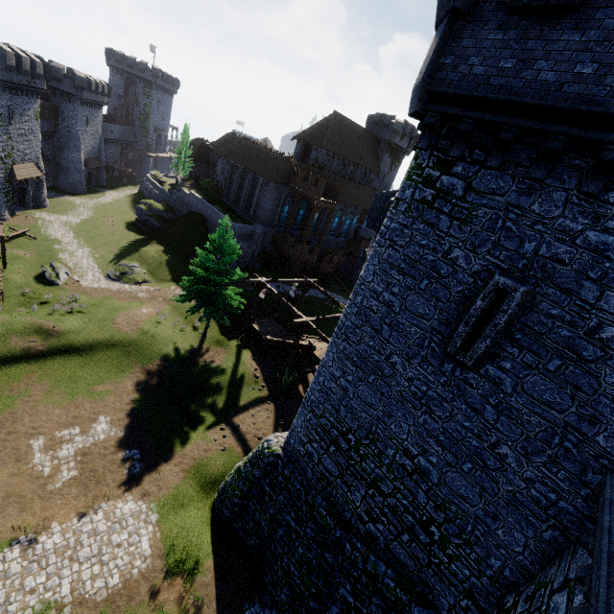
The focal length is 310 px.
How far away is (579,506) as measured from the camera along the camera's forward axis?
6664 millimetres

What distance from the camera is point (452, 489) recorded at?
860cm

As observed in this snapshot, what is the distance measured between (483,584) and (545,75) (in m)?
12.3

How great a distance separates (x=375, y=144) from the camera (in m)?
54.2

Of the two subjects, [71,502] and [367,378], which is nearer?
[367,378]

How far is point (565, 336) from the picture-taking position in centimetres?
667

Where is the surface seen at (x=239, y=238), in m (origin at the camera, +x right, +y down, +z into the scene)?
(-8.74, -8.87, 39.69)

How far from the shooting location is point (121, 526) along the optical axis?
45.3 feet

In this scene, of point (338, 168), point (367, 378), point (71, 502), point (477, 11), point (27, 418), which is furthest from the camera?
point (338, 168)

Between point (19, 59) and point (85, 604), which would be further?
point (19, 59)

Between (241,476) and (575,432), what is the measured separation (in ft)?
42.9

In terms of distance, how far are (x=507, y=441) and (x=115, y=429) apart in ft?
65.0

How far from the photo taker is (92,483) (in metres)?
15.2

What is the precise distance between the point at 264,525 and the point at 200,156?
189 feet

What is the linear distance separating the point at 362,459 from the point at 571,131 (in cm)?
1052

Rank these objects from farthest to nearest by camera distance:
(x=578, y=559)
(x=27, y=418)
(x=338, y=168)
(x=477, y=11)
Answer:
(x=338, y=168) > (x=27, y=418) > (x=477, y=11) > (x=578, y=559)

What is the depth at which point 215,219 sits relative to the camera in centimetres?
4112

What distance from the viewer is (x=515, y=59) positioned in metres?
6.62

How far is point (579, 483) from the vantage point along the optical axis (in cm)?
664

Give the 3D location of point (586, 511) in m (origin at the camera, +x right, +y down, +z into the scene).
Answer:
(6.00, 4.40, 6.59)

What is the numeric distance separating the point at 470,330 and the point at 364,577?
358 inches

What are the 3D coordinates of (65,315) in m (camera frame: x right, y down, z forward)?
(-19.13, 0.65, 24.34)

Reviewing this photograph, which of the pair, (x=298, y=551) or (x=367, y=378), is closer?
(x=367, y=378)
